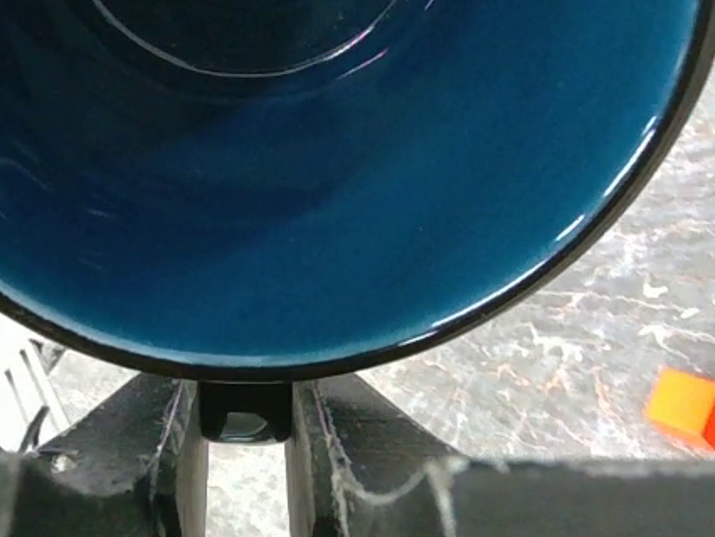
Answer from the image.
Q: How far is point (399, 44) from where the picture was taken (centimeters)?
A: 12.6
Q: i need the depth for point (478, 148)
Measure in centimeters.
A: 10.5
Q: Distance, point (608, 423) to point (389, 302) (centimeters)?
A: 32.9
Q: I'm trying to tell which is farther from the camera, point (608, 423) or point (389, 302).
A: point (608, 423)
Q: Need depth of point (456, 381) from the camera. Measure in centimeters.
A: 45.5
Q: Range to point (301, 79) (centimeters)?
A: 13.1
Q: Estimate, in the real 3D scene, the distance from point (399, 44) to point (478, 148). Measure in centimeters.
A: 3.1
